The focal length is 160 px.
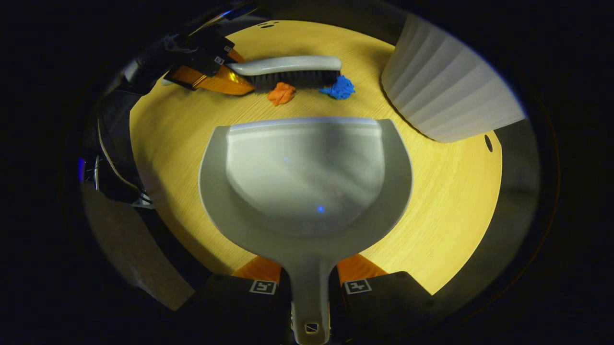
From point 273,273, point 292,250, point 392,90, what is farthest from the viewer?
point 392,90

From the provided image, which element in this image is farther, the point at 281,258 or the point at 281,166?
the point at 281,166

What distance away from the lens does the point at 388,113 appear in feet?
0.610

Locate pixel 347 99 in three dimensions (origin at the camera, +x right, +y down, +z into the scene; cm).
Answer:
(5.6, -12.4, 18.9)

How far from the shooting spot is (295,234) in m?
0.149

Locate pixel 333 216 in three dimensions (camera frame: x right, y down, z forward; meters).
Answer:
(0.027, 0.049, 0.156)

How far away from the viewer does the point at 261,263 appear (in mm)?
98

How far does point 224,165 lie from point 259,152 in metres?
0.046

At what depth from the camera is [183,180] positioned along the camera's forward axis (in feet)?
0.610

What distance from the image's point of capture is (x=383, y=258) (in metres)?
0.166

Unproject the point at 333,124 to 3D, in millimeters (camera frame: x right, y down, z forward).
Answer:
(29, -67, 166)

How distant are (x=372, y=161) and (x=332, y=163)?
47 mm

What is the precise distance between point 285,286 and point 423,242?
8.57 inches

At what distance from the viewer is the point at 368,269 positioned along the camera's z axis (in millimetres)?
83

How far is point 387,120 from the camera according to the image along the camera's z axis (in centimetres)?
15.4

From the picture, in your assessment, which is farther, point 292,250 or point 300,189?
point 300,189

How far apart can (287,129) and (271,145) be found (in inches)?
1.09

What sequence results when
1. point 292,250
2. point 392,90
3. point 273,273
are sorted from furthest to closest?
point 392,90, point 292,250, point 273,273

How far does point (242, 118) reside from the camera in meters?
0.189

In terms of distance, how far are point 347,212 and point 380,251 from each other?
92 millimetres

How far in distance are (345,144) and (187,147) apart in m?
0.243

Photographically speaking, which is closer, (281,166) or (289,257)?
(289,257)

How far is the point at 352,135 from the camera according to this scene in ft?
0.550
